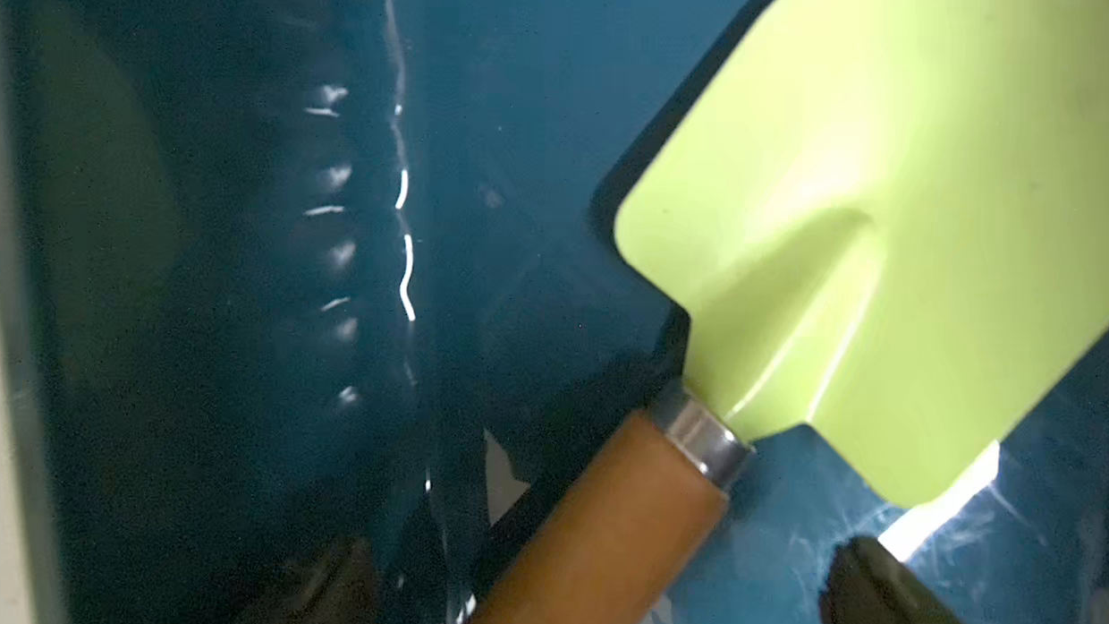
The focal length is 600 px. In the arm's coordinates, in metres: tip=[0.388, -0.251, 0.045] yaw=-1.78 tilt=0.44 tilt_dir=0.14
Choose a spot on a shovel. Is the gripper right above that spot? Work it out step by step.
Shovel: at (902, 212)
Where the gripper would land: (604, 552)
Gap right in the image ≈ 0.048 m
Gap up in the image ≈ 0.052 m
Image right, in the arm's axes = (cos(yaw), sin(yaw)) = (cos(-1.78), sin(-1.78)) = (-0.208, -0.978)
Image up, in the arm's axes = (-sin(yaw), cos(yaw)) = (0.978, -0.208)
Move = gap right · image right + gap up · image up = 0.048 · (-0.208, -0.978) + 0.052 · (0.978, -0.208) = (0.041, -0.058) m
New position = tip + move = (0.388, -0.251) + (0.041, -0.058) = (0.429, -0.309) m
Length of the move = √(0.041² + (-0.058)²) = 0.071 m
Lined up (within 0.02 m)? 0.071 ≥ 0.02, so no
